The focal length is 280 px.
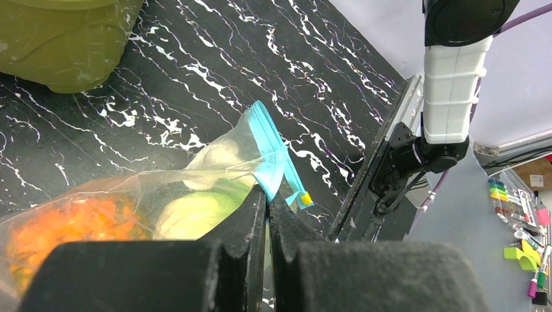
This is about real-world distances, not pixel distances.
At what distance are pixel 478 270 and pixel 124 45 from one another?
0.746 meters

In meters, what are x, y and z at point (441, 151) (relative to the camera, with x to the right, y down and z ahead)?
(0.268, -0.012, 0.439)

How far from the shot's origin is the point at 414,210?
539 millimetres

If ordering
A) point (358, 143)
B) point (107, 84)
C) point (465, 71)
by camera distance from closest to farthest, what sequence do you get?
point (465, 71)
point (107, 84)
point (358, 143)

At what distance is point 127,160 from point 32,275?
333 millimetres

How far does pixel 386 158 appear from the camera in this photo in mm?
534

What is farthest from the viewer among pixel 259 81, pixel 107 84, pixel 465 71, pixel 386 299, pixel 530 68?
pixel 530 68

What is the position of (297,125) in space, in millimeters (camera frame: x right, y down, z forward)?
(44, -57, 474)

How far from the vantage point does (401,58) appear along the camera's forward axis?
2.257 feet

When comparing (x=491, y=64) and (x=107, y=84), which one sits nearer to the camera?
(x=107, y=84)

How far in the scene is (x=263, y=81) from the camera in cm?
47.2

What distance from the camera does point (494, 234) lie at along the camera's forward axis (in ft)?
2.105

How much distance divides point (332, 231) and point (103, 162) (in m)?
0.330

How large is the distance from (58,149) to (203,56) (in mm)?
235

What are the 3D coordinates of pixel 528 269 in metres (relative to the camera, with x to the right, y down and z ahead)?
(0.591, 0.255, 0.639)

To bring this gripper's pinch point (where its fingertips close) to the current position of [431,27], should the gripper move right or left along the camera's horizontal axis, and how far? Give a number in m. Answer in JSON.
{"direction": "right", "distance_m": 0.151}

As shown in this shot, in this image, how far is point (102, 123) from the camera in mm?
334

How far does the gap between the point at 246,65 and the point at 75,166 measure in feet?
0.942

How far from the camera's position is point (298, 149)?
458mm

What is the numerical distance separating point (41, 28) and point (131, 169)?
16.2 centimetres

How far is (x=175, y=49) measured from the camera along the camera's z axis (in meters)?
0.414

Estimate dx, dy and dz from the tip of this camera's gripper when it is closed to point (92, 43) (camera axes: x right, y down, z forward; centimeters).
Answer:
(-16.5, -12.7, 11.0)

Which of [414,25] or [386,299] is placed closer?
[386,299]

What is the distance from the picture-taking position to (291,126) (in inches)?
18.41

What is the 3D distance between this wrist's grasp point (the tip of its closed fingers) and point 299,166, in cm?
30.2

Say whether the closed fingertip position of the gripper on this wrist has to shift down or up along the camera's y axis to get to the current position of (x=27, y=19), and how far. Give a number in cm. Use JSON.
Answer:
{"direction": "up", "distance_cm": 12.3}

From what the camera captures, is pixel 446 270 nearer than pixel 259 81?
Yes
